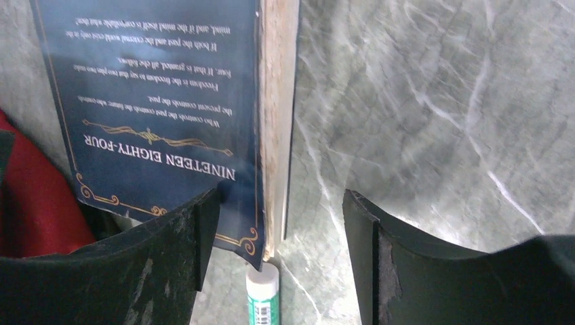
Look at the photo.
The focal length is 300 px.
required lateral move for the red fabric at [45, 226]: left
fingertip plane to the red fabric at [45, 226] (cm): 0.9
